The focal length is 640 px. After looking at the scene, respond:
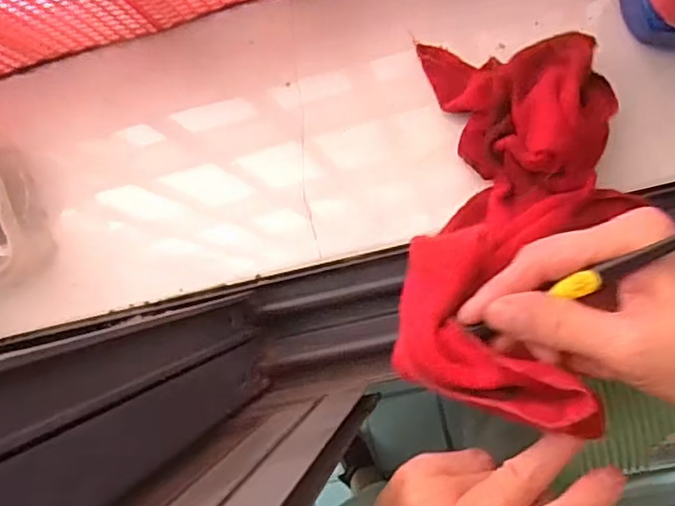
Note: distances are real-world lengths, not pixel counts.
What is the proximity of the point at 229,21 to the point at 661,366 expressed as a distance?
1.225 ft

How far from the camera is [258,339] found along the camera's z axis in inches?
16.65

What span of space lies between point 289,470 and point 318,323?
19.8cm

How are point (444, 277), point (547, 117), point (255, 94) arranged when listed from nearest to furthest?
point (444, 277), point (547, 117), point (255, 94)

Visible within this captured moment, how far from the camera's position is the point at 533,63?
0.365 metres

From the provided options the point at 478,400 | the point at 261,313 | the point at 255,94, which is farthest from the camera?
the point at 255,94

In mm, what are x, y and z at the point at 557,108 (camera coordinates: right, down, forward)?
(122, -80, 348)

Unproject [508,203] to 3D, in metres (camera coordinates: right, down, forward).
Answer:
(0.103, -0.030, 0.378)

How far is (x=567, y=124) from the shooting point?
1.135ft

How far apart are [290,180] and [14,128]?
517mm

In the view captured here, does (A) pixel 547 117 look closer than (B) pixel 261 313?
Yes

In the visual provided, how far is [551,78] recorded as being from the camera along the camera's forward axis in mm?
354

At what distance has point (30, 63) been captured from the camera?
48.7 centimetres

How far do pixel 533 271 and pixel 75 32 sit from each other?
0.362 m

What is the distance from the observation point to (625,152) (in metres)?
0.388

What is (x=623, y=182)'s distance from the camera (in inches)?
15.13

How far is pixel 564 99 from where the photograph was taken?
34.5 centimetres

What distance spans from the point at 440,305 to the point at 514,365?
4.7 centimetres

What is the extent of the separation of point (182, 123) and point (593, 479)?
0.549 meters

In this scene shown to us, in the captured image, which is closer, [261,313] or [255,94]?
[261,313]

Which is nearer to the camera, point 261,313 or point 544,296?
point 544,296

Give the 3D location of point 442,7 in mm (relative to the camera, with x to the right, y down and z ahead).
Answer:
(74, -173, 446)

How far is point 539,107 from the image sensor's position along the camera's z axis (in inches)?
14.03
